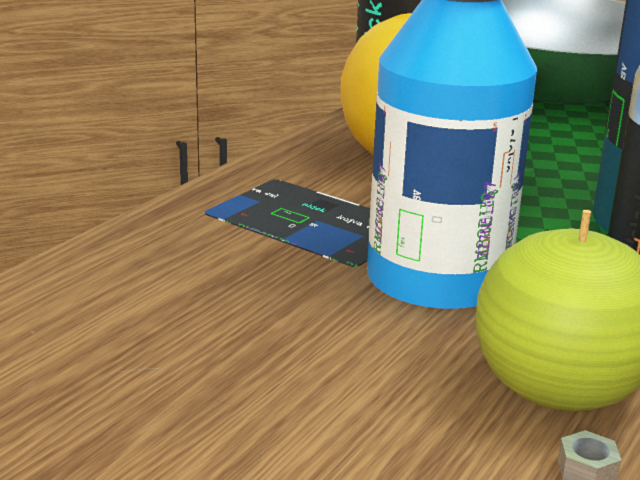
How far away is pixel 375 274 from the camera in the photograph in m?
0.404

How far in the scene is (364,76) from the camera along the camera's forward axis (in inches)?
19.22

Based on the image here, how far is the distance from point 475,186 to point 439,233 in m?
0.022

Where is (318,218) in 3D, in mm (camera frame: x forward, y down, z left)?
(464, -10, 1)

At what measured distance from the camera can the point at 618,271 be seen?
30.9 centimetres

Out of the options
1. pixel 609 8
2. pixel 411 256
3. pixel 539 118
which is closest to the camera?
pixel 411 256

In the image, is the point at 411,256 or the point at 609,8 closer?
the point at 411,256

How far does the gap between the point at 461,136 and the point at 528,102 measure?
30 millimetres

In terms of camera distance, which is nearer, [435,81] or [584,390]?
[584,390]

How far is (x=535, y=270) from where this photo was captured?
0.312 metres

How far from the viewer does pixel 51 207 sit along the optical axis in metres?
1.475

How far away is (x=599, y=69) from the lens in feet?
1.901

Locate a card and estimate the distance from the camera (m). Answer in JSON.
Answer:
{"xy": [301, 220], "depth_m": 0.461}

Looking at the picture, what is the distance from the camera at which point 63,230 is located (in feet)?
4.910

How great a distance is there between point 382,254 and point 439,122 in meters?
0.062

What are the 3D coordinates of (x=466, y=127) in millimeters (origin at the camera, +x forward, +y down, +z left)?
(360, -40, -52)

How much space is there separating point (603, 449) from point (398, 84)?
0.144 meters

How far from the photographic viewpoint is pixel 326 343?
36.7 centimetres
